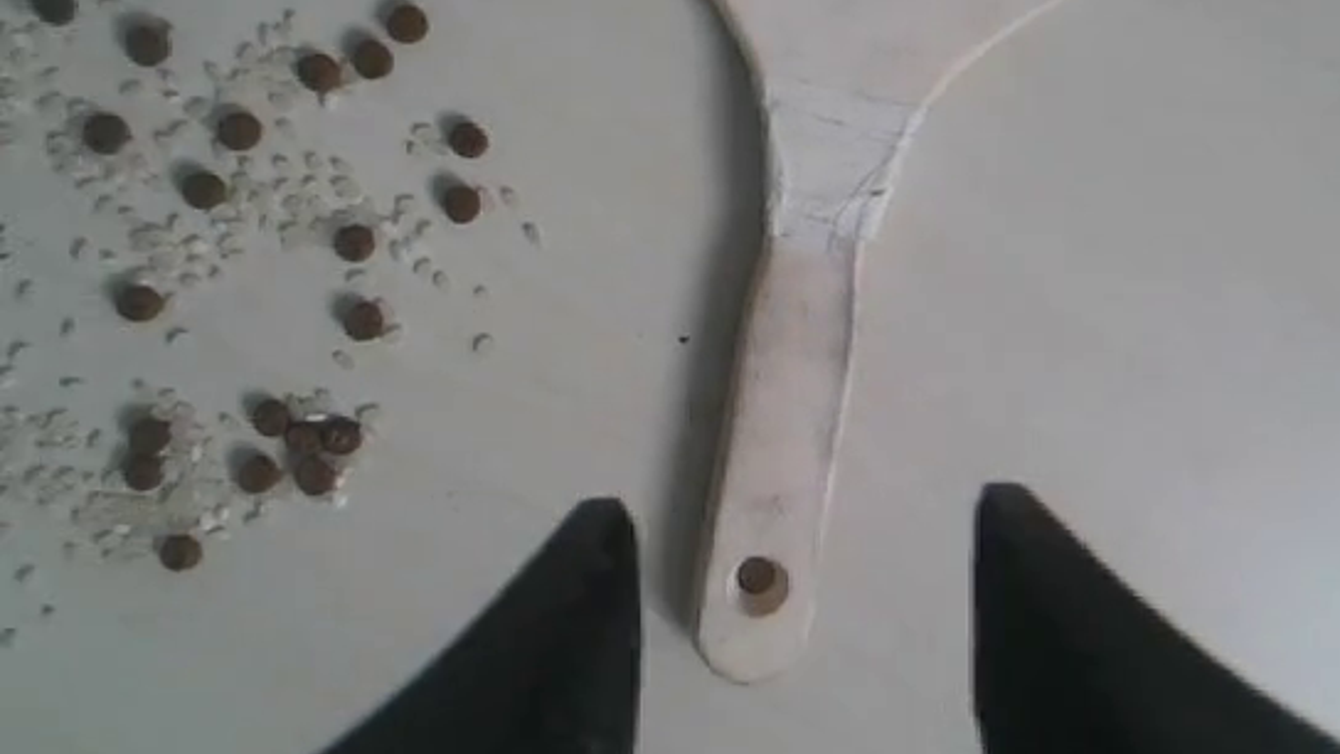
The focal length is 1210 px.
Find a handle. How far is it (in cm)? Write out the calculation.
Position in the image: (791, 380)
Opposite edges: (743, 682), (810, 246)
Size in pixels = sqrt((810 - 743)^2 + (682 - 246)^2) = 441 px
Actual size: about 9.9 cm
Depth = focal length * actual size / size in pixels = 1210 * 9.9 / 441 = 27.2 cm
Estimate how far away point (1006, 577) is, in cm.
10.2
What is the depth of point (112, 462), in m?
0.254
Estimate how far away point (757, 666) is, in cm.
27.1
